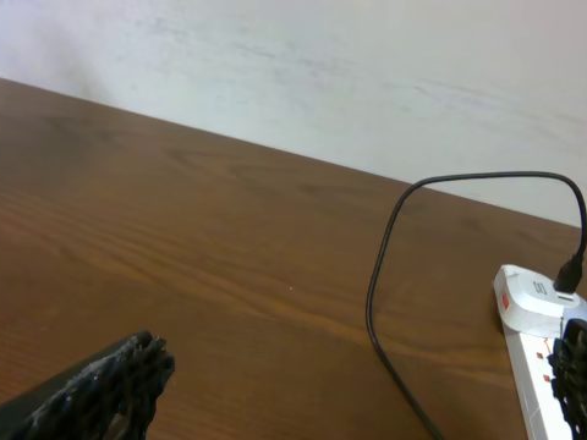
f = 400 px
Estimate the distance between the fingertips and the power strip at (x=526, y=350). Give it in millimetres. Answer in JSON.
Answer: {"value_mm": 278}
